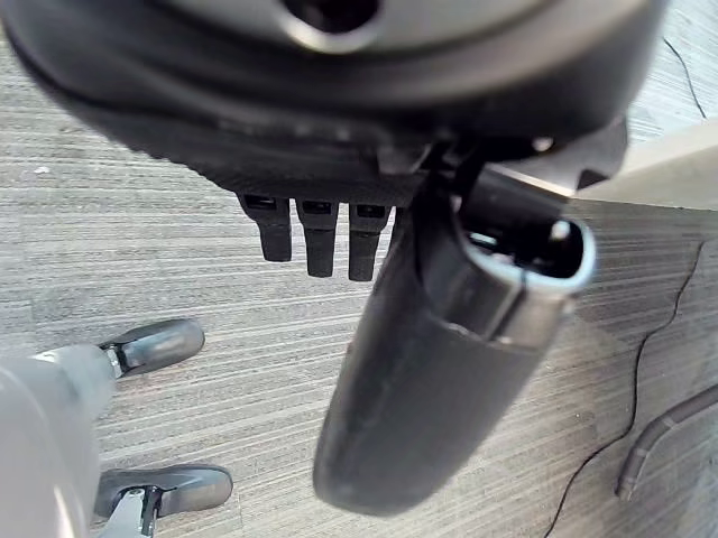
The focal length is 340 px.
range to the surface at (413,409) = 2.6 inches.
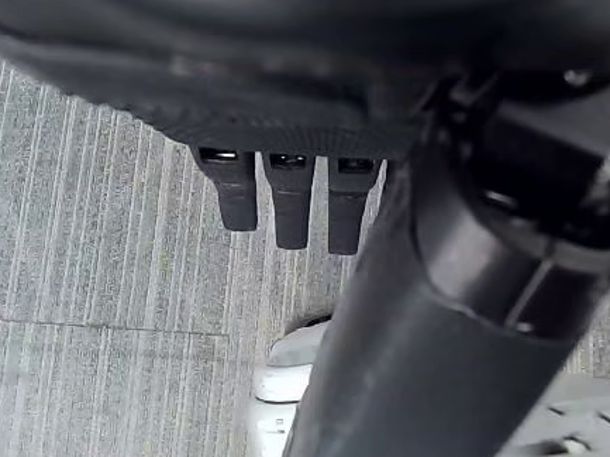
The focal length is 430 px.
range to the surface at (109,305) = 26.5 inches.
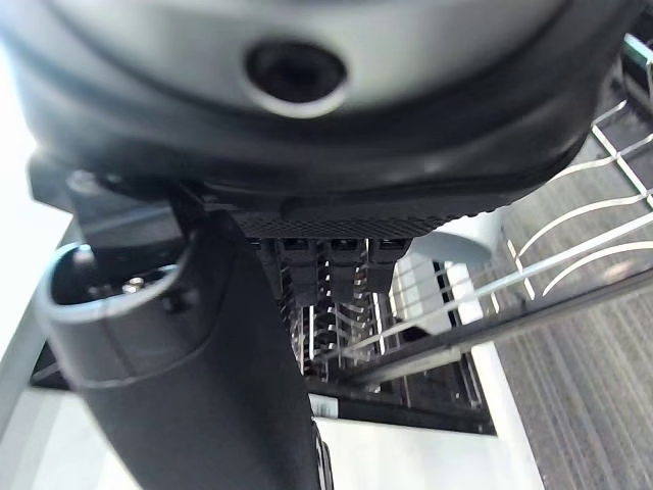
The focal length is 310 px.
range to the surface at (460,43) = 1.6 inches.
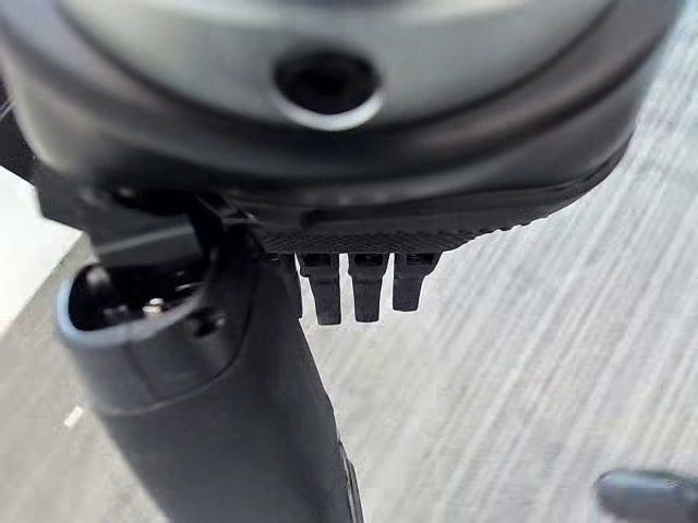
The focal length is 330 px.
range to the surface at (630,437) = 18.6 inches.
